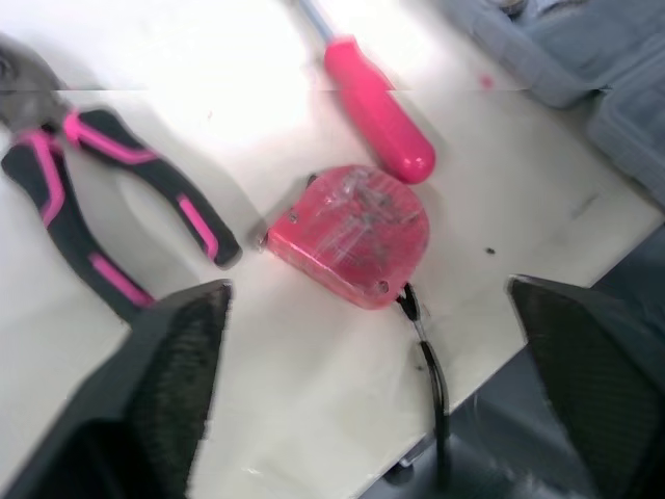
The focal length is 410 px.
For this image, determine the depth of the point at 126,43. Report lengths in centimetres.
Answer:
Close to 20.3 centimetres.
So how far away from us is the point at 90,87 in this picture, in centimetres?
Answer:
Roughly 18.8 centimetres from the viewpoint.
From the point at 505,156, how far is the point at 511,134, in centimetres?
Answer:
It comes to 1.6 centimetres.
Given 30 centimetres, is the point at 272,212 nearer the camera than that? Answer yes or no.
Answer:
Yes.
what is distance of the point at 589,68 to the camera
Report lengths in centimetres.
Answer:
That's 22.5 centimetres.
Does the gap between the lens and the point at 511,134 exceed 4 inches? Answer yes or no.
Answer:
Yes.
